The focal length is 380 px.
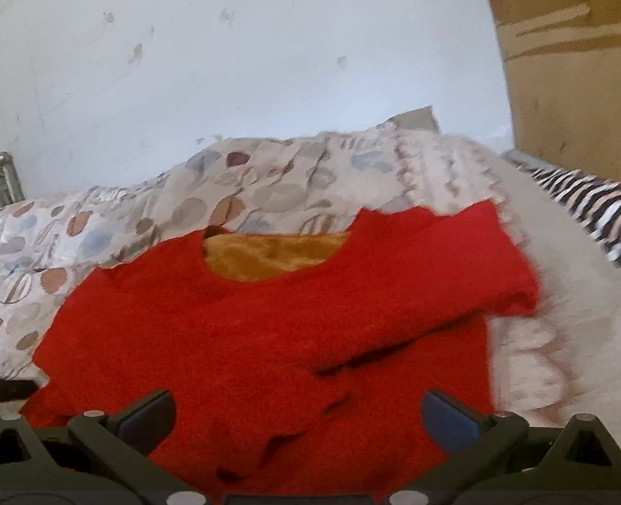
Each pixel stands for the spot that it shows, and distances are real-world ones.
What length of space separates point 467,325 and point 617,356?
0.336ft

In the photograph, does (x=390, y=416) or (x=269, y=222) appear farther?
(x=269, y=222)

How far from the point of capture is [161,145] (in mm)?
1420

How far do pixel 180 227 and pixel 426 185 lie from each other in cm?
34.2

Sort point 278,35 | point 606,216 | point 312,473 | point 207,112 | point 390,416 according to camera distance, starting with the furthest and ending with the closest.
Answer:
point 207,112 → point 278,35 → point 606,216 → point 390,416 → point 312,473

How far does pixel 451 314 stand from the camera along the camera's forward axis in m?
0.214

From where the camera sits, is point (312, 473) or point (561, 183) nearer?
point (312, 473)

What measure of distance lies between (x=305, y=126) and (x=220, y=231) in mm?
1020

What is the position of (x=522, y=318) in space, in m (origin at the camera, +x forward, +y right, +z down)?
(0.222, 0.142, 0.040)

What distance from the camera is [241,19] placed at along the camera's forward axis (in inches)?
47.69

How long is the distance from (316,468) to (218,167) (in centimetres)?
55.1

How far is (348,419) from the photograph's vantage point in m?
0.161

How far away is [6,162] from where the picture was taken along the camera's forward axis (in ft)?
4.686

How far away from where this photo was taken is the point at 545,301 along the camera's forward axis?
0.236m

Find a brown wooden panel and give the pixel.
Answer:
[609,76]

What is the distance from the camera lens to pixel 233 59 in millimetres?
1276

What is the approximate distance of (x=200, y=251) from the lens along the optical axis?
0.398m

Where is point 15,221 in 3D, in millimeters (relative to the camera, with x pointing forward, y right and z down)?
(667, -660, -93)
